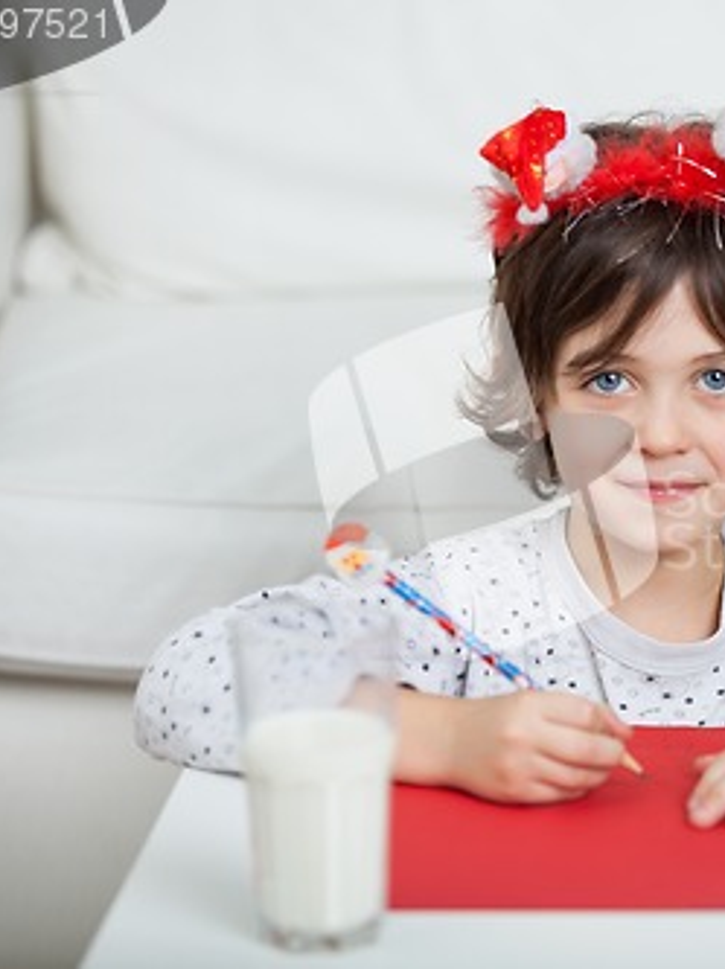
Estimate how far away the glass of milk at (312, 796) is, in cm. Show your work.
Endpoints: (307, 599), (338, 950)
True size: about 13.3 cm
Apparent size = sqrt((338 - 307)^2 + (950 - 599)^2) = 352 px
Focal length: about 3200 px
Distance = focal length * true size / apparent size = 3200 * 13.3 / 352 = 120.9 cm
